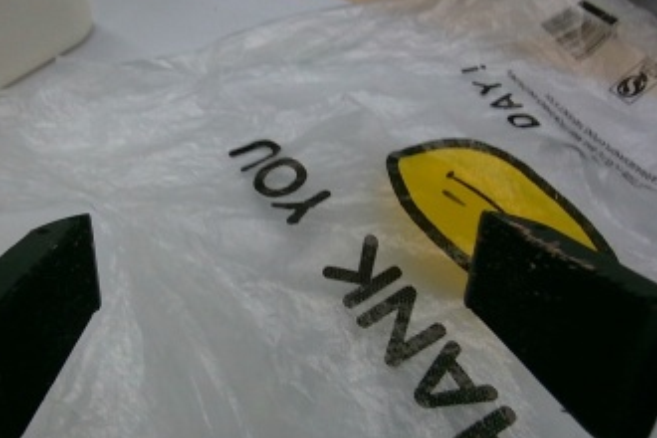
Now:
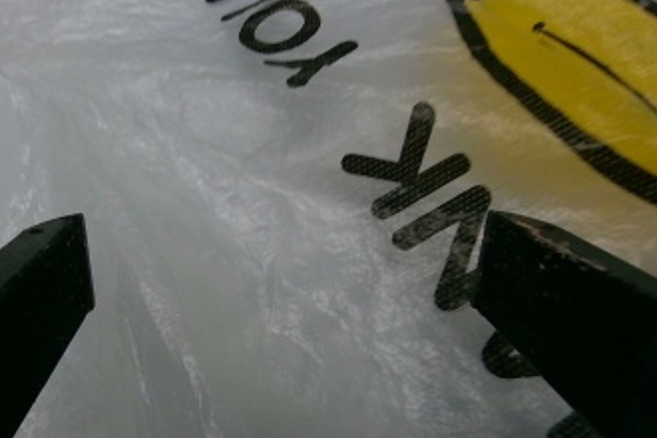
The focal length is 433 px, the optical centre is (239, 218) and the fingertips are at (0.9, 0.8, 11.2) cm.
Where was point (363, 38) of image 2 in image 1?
[334, 189]
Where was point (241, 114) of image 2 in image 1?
[257, 240]
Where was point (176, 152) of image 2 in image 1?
[215, 264]
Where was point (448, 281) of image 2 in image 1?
[393, 347]
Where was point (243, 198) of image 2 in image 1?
[260, 294]
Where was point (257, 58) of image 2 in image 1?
[266, 201]
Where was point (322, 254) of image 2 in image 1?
[312, 331]
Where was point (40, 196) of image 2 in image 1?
[125, 293]
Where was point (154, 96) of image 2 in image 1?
[200, 227]
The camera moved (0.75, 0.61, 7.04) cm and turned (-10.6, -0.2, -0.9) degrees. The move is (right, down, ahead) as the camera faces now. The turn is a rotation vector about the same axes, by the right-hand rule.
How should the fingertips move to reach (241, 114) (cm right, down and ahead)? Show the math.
Match in image 1: (257, 240)
Lens distortion: small
Corrected for the turn = (257, 240) rotated by (10.6, 0.2, 0.9) degrees = (259, 160)
Shift in y = 160 - 114 = 46 px
Pixels from centre = 160 - 218 = -58 px
Depth = (focal length * move down - pixels from centre * move ahead) / shift = (433 * 0.61 - (-58) * 7.04) / 46 = (264.13 - (-408.32)) / 46 = 672.45 / 46 = 14.6 cm
Right of the camera = (x - centre x) * depth / focal length = (241 - 239) * 14.6 / 433 = 0.1 cm
Down from the camera = (y - centre y) * depth / focal length = (114 - 218) * 14.6 / 433 = -3.5 cm
Offset = (right, down, depth) - fingertips = (0.1, -3.5, 14.6) - (0.9, 0.8, 11.2) = (-0.8, -4.3, 3.4) cm
Would the fingertips close on that exact spot? no
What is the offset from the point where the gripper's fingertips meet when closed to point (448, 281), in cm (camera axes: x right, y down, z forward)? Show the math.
Match in image 1: (393, 347)
Lens distortion: small
Corrected for the turn = (393, 347) rotated by (10.6, 0.2, 0.9) degrees = (388, 266)
Shift in x = 388 - 448 = -60 px
Pixels from centre = 388 - 239 = 149 px
Depth = (focal length * move right - pixels from centre * move ahead) / shift = (433 * 0.75 - 149 * 7.04) / (-60) = (324.75 - 1048.96) / (-60) = -724.21 / (-60) = 12.1 cm
Right of the camera = (x - centre x) * depth / focal length = (448 - 239) * 12.1 / 433 = 5.8 cm
Down from the camera = (y - centre y) * depth / focal length = (281 - 218) * 12.1 / 433 = 1.8 cm
Offset = (right, down, depth) - fingertips = (5.8, 1.8, 12.1) - (0.9, 0.8, 11.2) = (4.9, 1.0, 0.9) cm
Would the fingertips close on that exact spot? no
